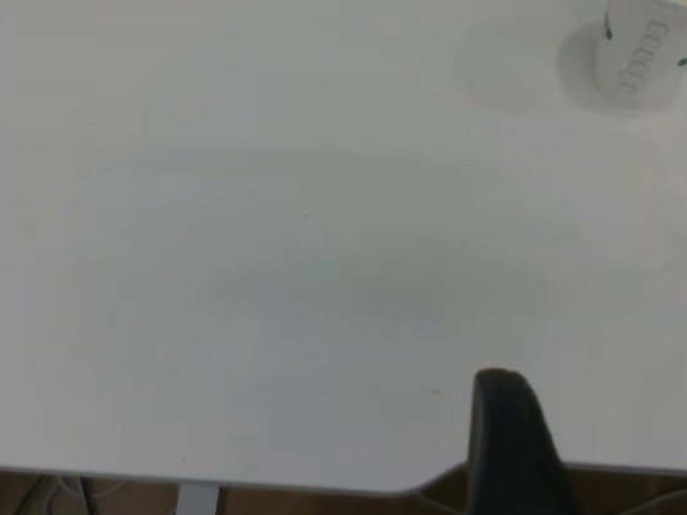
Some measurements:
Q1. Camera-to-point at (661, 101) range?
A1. About 54.6 cm

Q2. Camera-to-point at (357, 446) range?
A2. About 45.1 cm

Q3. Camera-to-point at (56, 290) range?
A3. About 49.6 cm

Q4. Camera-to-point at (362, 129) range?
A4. About 54.7 cm

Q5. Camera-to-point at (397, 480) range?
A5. About 44.2 cm

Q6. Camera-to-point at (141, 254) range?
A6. About 50.6 cm

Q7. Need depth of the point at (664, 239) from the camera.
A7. About 50.6 cm

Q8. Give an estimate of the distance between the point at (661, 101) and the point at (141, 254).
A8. About 37.3 cm

